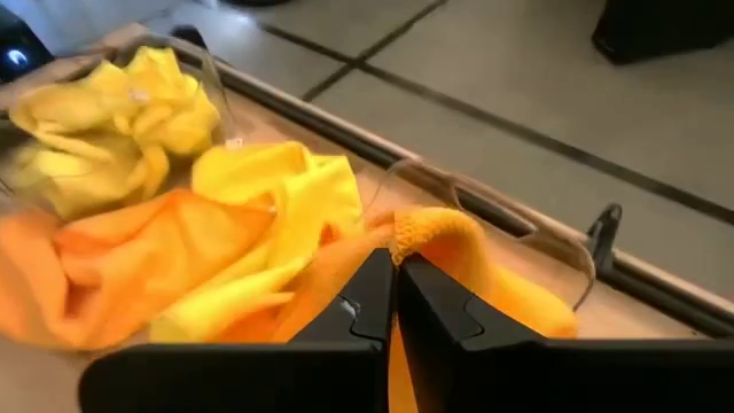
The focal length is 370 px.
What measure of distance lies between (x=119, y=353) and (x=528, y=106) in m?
1.950

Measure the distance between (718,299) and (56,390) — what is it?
0.573 m

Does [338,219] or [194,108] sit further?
[194,108]

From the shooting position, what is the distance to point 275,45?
7.467 feet

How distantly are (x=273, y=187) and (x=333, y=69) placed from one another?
5.796 ft

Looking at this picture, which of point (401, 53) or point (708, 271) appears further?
point (401, 53)

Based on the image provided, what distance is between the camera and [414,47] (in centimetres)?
212.9

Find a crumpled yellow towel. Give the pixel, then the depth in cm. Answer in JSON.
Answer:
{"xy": [103, 126], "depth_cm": 40.3}

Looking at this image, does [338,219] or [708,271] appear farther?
[708,271]

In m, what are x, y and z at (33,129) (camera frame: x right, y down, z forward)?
(-0.348, -0.078, 0.389)

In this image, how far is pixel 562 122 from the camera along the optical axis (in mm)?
1669

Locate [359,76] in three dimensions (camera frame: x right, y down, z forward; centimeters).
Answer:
(-2.8, -68.1, 200.1)

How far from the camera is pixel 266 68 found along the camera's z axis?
212.3 cm

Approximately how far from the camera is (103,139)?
0.404 metres

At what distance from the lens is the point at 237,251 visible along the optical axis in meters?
0.380

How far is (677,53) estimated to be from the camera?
186.9 centimetres

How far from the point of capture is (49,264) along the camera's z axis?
35.8cm

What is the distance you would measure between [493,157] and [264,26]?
1760 millimetres
